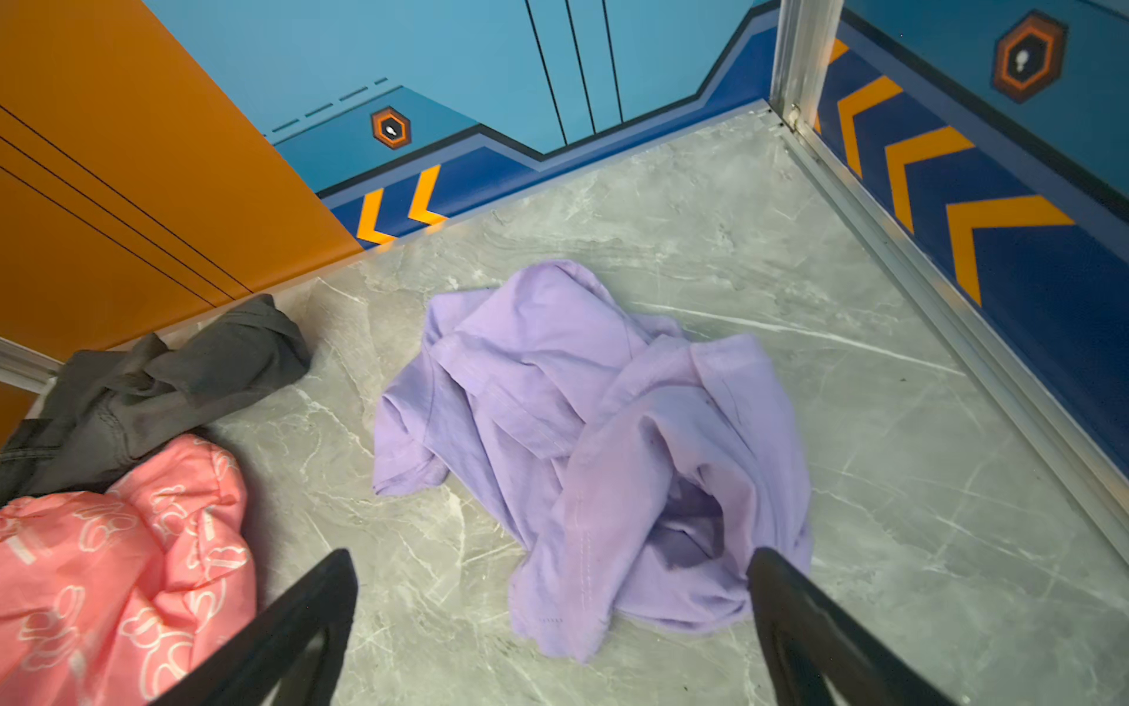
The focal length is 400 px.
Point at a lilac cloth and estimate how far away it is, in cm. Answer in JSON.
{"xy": [617, 435], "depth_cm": 23.1}
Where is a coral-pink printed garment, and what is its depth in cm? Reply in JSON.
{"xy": [127, 569], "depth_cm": 31.1}
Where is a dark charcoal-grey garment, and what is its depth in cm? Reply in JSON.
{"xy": [123, 400], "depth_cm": 39.7}
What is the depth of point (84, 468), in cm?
40.1
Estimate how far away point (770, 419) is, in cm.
22.6
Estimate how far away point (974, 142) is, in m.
0.291
